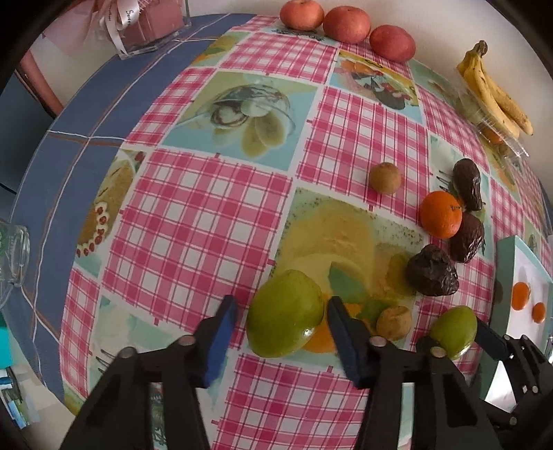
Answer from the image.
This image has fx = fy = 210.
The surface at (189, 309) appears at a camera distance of 12.5 centimetres.
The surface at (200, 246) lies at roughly 13.4 centimetres from the camera.
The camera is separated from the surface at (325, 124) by 16.1 centimetres.
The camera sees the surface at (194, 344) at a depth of 7.1 centimetres.
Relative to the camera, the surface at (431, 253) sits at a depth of 11.6 centimetres.
